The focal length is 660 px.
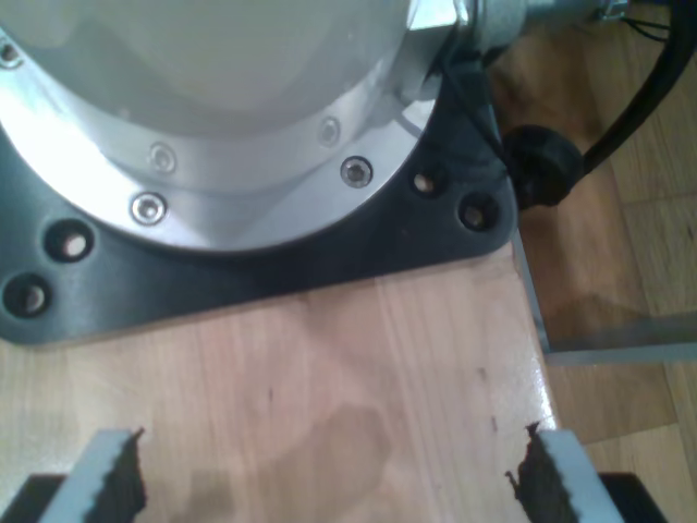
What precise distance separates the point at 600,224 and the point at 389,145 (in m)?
0.98

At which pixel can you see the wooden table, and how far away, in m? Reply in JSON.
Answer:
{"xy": [328, 372], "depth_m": 0.181}

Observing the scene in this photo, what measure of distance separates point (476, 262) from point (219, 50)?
0.410 feet

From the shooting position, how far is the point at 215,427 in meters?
0.17

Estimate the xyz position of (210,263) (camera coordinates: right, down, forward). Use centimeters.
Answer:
(-3.4, -0.1, 16.5)

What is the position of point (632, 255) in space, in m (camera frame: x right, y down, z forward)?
(0.450, -0.017, 1.066)

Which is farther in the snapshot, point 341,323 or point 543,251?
point 543,251

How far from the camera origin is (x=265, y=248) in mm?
165

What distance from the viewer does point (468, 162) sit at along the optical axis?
188 millimetres

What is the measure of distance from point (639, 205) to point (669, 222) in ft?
0.18

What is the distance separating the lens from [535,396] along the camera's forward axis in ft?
0.61

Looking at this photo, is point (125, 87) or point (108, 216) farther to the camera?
point (108, 216)

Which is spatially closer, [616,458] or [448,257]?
[448,257]

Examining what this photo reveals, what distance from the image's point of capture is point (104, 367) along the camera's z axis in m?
0.17

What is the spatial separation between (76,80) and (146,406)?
0.354 feet

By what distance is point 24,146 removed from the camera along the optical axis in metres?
0.16

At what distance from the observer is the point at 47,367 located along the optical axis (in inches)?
6.79

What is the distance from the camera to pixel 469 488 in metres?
0.18
